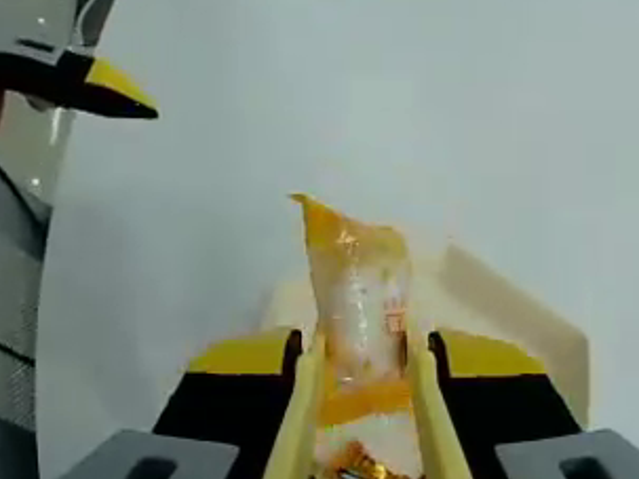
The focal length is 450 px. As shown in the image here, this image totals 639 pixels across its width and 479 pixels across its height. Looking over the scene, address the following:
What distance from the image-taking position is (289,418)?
77 millimetres

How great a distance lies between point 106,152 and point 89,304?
0.153 meters

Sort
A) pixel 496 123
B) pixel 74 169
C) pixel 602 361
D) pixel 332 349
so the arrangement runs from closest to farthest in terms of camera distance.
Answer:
1. pixel 332 349
2. pixel 602 361
3. pixel 74 169
4. pixel 496 123

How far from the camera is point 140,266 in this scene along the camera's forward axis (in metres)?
0.315

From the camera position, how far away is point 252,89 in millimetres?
423

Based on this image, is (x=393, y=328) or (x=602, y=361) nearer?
(x=393, y=328)

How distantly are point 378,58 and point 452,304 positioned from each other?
0.295 metres

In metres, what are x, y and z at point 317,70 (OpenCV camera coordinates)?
(-0.004, -0.174, 0.440)

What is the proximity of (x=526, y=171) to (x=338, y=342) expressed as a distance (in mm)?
309

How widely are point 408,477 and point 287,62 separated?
40.3 centimetres

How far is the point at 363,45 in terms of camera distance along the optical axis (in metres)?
0.465

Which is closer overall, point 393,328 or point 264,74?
point 393,328

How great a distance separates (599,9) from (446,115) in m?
0.434

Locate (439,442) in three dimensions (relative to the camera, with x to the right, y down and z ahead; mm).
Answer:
(19, 36, 70)

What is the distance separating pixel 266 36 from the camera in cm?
47.7

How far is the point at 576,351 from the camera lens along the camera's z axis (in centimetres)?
23.9

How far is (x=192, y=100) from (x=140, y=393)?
282mm

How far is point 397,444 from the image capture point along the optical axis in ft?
0.791

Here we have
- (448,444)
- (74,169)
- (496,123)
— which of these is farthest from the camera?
(496,123)

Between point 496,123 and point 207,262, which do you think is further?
point 496,123

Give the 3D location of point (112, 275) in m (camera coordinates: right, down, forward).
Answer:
(-0.154, 0.033, 0.310)

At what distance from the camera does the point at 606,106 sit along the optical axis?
1.340ft

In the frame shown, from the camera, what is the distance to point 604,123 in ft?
1.295
